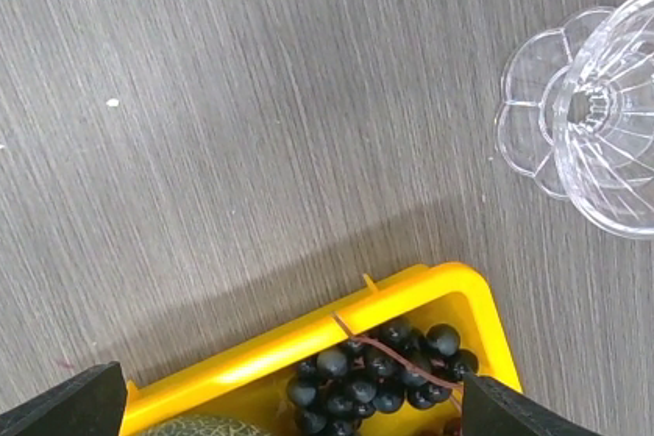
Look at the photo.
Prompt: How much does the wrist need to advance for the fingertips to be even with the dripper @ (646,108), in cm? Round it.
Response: Approx. 20 centimeters

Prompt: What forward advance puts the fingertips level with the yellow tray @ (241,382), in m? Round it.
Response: Approx. 0.08 meters

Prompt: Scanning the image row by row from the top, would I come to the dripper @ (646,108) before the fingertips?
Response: Yes

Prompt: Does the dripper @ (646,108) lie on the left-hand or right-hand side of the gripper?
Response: Right

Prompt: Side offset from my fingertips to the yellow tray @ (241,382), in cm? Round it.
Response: Left: 3 centimeters

